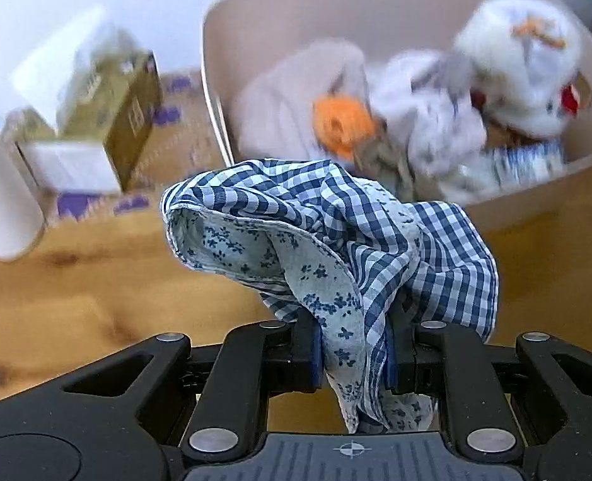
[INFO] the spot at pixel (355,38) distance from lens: 368 mm
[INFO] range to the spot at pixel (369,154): 299 mm
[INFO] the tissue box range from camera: 366 mm
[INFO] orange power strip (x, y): Not in the image
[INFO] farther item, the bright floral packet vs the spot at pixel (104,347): No bright floral packet visible
